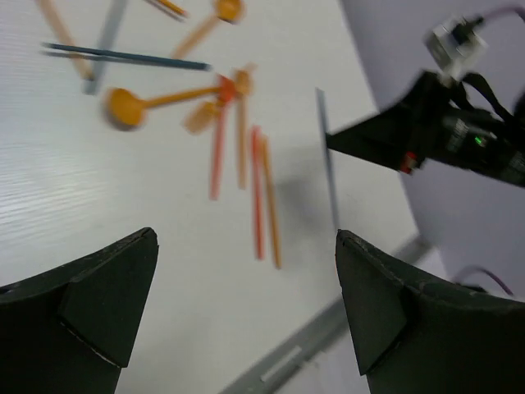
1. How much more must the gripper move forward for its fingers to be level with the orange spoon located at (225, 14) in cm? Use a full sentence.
Looking down the gripper's axis, the fingertips are behind the orange spoon located at (225, 14) by 42.0 centimetres.
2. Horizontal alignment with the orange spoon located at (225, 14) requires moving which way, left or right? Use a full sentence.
From the hand's current position, the orange spoon located at (225, 14) is to the left.
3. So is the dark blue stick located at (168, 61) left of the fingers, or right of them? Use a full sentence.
To reach the dark blue stick located at (168, 61), the hand has to go left.
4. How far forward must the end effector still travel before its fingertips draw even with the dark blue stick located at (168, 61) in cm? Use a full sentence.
Counting only the direction the gripper points, the dark blue stick located at (168, 61) is ahead of the jaw tips by 28.3 centimetres.
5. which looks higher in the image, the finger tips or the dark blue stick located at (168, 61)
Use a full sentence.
In the image, the dark blue stick located at (168, 61) appears higher than the finger tips.
